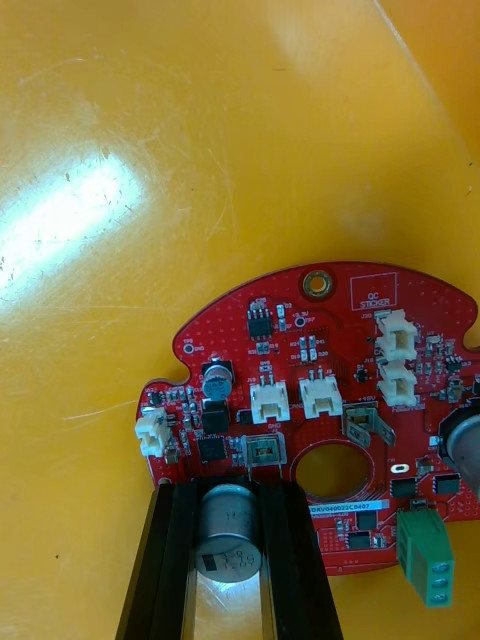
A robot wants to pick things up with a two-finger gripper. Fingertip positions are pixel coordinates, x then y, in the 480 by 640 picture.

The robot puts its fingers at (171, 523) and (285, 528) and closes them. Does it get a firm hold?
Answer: No

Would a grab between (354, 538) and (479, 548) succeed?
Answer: Yes

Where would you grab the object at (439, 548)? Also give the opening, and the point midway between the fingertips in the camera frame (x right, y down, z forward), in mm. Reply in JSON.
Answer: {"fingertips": [[359, 546], [474, 544]], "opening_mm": 31, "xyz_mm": [50, 63, 104]}

